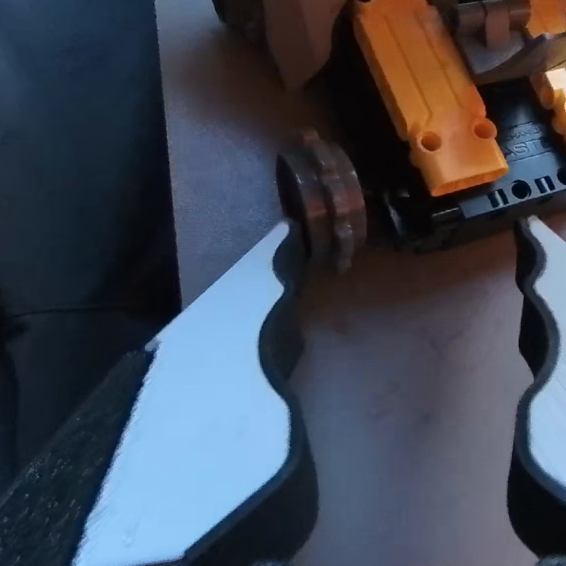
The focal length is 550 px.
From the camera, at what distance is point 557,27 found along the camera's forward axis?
0.15 m

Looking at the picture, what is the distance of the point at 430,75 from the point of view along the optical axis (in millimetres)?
141

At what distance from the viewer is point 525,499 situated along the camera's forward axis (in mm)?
68

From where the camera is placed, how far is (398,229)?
14.7cm

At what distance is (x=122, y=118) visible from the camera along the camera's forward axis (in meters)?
0.28

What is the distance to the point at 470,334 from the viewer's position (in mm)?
157

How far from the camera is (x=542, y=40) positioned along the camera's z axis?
4.67 inches

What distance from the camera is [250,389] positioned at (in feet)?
0.29
